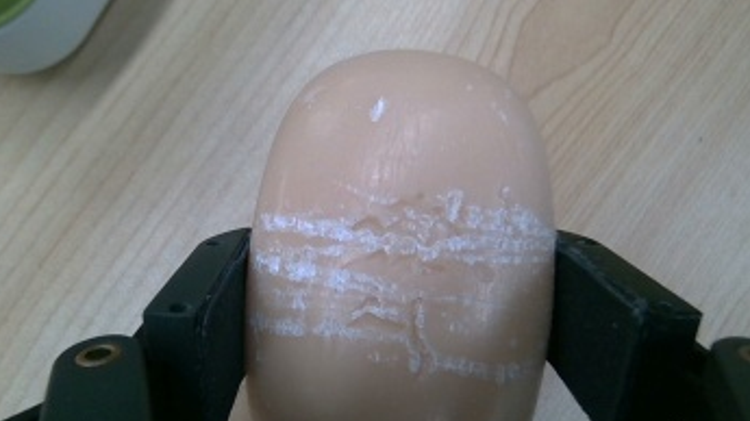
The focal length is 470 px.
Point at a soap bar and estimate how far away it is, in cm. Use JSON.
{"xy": [401, 270], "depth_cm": 7.7}
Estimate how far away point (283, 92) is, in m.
0.13
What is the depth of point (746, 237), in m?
0.13
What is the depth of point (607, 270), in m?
0.08
